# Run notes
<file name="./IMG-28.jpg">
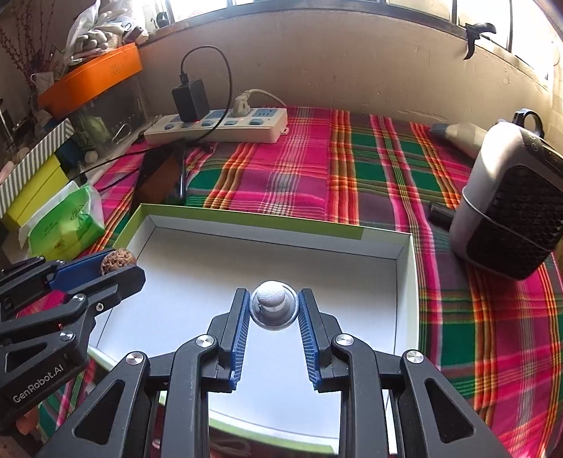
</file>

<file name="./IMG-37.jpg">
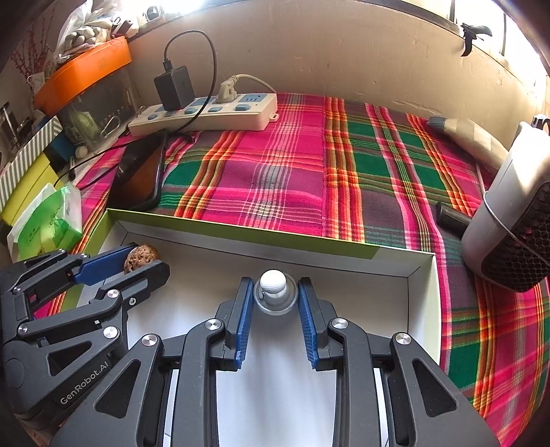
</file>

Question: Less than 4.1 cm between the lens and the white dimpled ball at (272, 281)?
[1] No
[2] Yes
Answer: [1] No

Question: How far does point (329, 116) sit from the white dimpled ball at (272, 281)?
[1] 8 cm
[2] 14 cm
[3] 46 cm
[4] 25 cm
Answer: [4] 25 cm

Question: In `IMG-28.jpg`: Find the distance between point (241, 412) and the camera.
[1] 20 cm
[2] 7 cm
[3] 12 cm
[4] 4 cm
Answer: [3] 12 cm

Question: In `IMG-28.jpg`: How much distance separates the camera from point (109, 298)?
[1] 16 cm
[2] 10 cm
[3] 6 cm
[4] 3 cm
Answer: [2] 10 cm

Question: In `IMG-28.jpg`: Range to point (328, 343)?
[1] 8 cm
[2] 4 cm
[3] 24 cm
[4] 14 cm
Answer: [1] 8 cm

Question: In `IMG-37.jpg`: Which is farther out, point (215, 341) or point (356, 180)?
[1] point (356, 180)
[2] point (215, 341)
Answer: [1] point (356, 180)

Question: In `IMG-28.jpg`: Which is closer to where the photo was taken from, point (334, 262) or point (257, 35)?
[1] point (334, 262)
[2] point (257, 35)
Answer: [1] point (334, 262)

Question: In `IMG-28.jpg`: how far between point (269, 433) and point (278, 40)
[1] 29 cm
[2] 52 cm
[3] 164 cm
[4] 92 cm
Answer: [2] 52 cm

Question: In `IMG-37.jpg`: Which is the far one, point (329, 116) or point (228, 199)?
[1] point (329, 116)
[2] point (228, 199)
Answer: [1] point (329, 116)

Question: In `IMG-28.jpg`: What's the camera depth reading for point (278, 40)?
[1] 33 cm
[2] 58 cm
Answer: [1] 33 cm

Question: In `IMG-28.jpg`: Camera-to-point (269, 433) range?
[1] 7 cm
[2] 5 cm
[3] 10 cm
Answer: [3] 10 cm

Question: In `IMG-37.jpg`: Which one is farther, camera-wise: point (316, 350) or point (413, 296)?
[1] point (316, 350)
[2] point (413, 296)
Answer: [2] point (413, 296)

